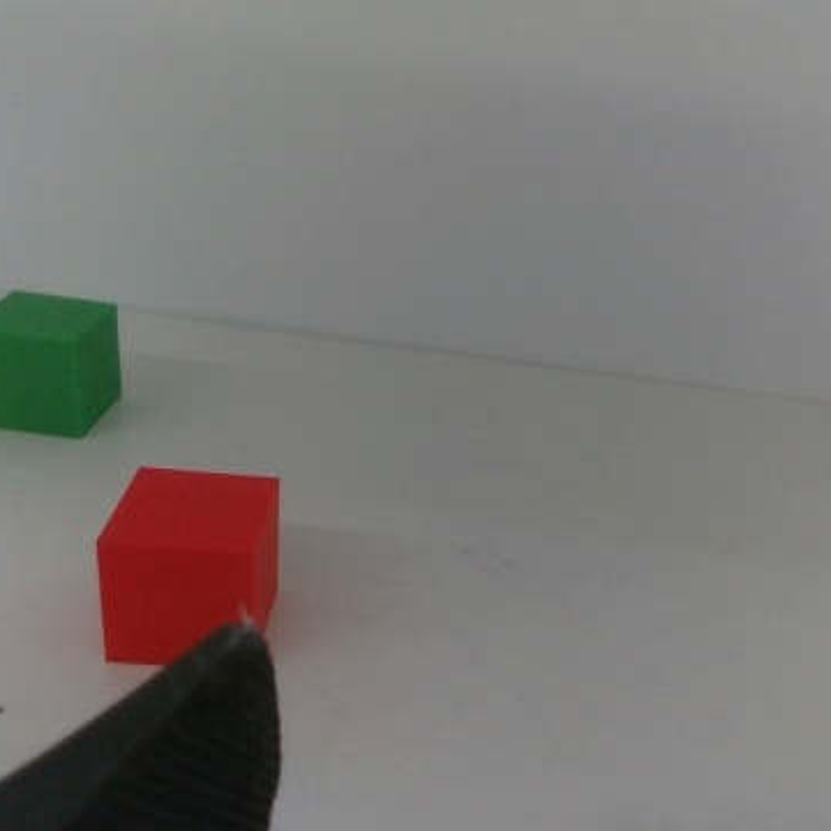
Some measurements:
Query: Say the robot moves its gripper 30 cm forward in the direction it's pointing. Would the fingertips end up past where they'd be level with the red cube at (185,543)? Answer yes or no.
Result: Yes.
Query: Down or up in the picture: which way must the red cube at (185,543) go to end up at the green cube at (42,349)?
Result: Up.
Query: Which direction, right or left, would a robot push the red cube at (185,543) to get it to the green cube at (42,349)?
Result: Left.
